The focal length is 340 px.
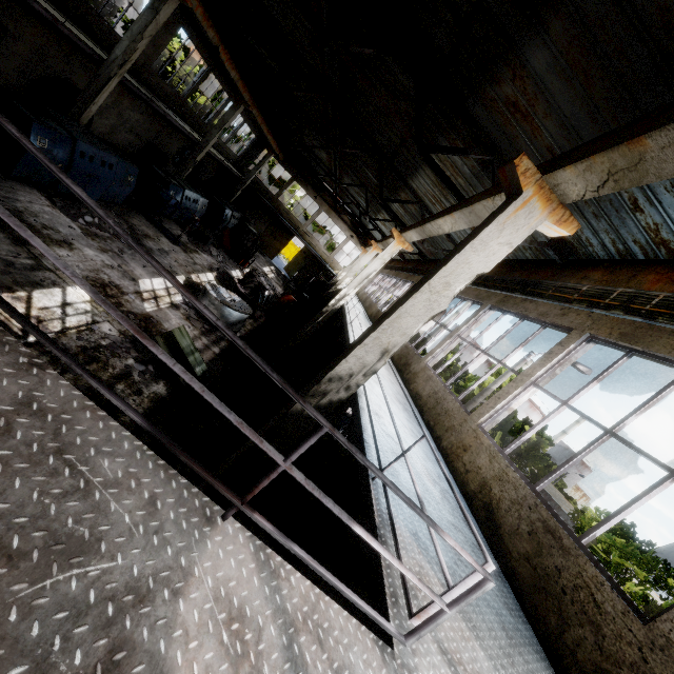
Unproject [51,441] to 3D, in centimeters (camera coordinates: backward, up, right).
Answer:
(-120, -37, -102)

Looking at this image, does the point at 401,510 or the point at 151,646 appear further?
the point at 401,510

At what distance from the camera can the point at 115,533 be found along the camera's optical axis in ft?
3.75

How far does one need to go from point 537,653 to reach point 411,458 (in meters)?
2.21

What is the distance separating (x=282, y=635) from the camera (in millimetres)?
1340

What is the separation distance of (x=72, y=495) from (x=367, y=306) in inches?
1000

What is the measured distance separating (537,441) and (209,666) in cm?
2851

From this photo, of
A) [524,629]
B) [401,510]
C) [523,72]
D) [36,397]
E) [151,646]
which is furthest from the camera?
[523,72]

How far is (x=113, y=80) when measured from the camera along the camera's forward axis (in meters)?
13.0

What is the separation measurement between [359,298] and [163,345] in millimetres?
25644

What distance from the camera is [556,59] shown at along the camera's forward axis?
5031mm

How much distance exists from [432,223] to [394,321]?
231 inches

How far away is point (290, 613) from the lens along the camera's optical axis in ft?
4.72

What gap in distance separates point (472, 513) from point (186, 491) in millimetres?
4983

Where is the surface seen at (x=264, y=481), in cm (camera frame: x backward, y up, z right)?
(-147, -63, -32)

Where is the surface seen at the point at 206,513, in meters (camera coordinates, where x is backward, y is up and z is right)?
(-1.48, -0.78, -0.57)

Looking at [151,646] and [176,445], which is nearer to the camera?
[151,646]

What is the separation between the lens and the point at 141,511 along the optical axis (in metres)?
1.27

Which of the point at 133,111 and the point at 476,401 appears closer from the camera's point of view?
the point at 476,401

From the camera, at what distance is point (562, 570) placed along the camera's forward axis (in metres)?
3.73

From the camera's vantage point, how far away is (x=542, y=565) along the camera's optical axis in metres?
3.91

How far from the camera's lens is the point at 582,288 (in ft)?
23.5

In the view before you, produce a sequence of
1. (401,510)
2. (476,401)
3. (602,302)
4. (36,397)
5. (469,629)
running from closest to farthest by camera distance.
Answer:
(36,397) < (469,629) < (401,510) < (602,302) < (476,401)
